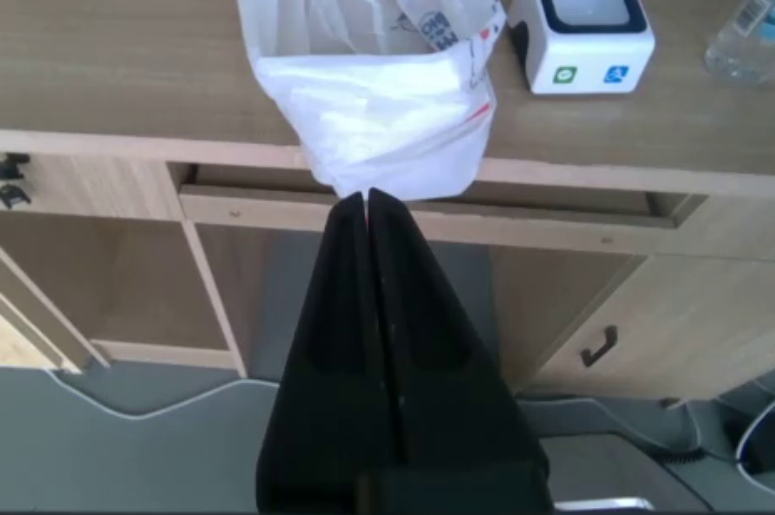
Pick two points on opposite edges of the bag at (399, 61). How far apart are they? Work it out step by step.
Physical span ≈ 16.4 cm
Edges: (250, 61), (487, 61)
Span in pixels = 487 − 250 = 237 px
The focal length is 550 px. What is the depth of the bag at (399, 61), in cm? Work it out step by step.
Distance from the camera = focal length × physical span / span in pixels = 550 × 16.4 / 237 = 38.1 cm
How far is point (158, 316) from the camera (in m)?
0.961
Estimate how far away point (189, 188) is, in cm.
52.3
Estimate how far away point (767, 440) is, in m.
0.912
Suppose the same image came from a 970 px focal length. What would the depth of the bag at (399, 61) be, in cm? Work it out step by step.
Distance from the camera = focal length × physical span / span in pixels = 970 × 16.4 / 237 = 67.1 cm
